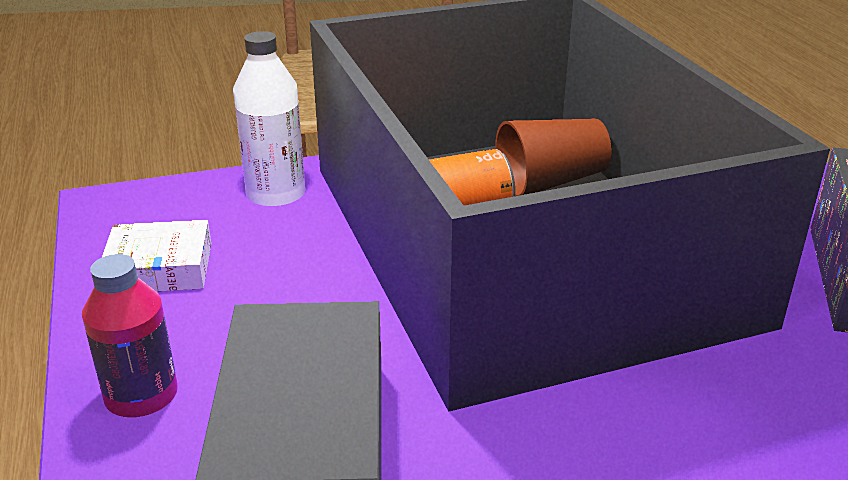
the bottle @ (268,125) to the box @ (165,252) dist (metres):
0.164
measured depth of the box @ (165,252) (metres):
0.819
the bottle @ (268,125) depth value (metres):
0.892
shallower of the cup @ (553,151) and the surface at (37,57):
cup @ (553,151)
